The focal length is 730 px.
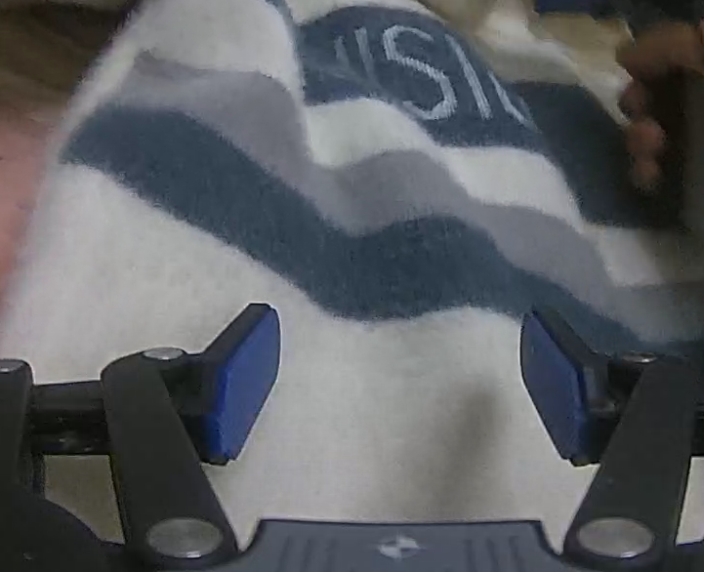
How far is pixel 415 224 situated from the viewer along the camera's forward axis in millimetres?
214

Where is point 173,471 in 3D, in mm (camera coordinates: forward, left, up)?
(78, 20, -21)

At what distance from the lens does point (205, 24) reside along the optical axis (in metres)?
0.20

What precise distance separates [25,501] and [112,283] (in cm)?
8.6

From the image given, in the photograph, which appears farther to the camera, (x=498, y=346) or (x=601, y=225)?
(x=601, y=225)

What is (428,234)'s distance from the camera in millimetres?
213

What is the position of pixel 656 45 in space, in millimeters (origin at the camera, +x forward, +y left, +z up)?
(287, -133, 103)

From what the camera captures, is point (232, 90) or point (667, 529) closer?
point (667, 529)

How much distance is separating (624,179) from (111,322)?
0.849 ft

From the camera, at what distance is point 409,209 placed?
21.7 cm

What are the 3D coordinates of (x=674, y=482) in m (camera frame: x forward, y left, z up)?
(0.072, -0.034, -0.023)

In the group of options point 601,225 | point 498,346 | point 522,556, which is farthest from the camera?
point 601,225

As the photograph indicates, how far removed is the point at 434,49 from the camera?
29.7cm

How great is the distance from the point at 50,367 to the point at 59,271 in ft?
0.07

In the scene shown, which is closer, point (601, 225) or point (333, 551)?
point (333, 551)

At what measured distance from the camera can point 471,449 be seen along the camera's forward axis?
0.17m

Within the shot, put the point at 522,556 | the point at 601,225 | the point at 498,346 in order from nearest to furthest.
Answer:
the point at 522,556
the point at 498,346
the point at 601,225

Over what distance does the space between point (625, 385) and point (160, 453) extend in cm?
6.8

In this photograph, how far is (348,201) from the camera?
0.707 feet

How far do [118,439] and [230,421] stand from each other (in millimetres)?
29

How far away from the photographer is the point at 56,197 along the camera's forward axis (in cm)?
15.5

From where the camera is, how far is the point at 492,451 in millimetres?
173

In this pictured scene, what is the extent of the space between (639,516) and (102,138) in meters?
0.15
